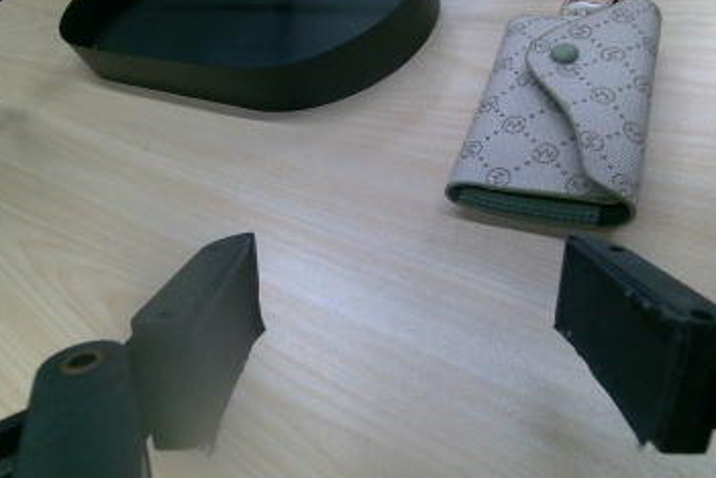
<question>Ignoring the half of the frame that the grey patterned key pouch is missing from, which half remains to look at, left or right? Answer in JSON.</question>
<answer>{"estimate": "right"}</answer>
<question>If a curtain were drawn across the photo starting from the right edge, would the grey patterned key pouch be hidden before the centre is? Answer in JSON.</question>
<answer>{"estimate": "yes"}</answer>
